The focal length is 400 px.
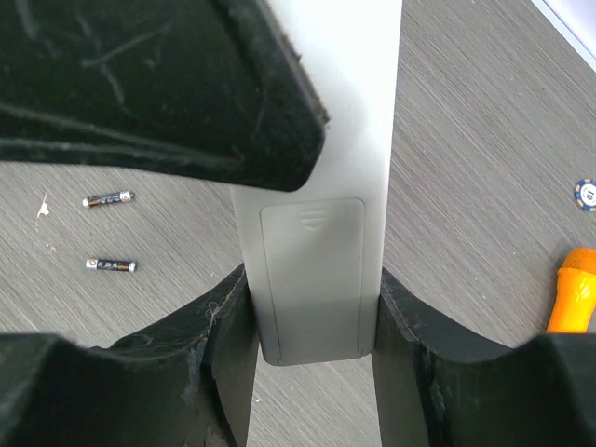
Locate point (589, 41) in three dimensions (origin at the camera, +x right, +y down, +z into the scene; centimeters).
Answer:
(38.7, -24.2, 50.7)

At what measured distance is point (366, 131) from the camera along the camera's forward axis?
0.08 metres

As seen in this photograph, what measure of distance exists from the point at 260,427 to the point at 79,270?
22.4 cm

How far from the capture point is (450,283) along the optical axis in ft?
1.40

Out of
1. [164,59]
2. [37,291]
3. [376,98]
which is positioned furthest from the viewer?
[37,291]

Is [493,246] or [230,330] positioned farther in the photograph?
[493,246]

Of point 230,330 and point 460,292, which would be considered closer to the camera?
point 230,330

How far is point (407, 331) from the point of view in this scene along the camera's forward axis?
3.29 inches

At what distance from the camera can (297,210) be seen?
0.298 feet

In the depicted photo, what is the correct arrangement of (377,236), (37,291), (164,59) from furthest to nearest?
(37,291) → (377,236) → (164,59)

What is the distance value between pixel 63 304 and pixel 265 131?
0.39 m

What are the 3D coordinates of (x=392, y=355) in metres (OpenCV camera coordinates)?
(0.023, 0.033, 0.098)

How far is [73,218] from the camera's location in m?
0.39

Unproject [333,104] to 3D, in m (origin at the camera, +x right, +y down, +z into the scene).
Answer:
(0.007, -0.022, 0.076)

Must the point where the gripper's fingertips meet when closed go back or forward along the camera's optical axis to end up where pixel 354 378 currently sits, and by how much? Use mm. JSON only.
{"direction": "forward", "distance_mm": 249}

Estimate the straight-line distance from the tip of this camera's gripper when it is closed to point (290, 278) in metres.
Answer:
0.05

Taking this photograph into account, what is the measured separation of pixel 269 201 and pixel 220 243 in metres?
0.32

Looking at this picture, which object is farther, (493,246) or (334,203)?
(493,246)

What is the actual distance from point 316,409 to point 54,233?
29.8cm

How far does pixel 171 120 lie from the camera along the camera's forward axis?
0.186 feet

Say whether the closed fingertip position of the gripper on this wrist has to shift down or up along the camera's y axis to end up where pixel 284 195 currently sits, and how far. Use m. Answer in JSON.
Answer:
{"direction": "up", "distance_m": 0.024}

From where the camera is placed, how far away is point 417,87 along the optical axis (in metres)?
0.46

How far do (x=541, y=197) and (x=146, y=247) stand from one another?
1.451 feet

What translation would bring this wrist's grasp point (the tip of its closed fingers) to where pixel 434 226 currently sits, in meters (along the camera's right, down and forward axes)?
(0.144, -0.014, 0.286)

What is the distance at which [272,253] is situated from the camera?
0.322 ft

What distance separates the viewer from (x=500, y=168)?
1.503ft

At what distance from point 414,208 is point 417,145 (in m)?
0.07
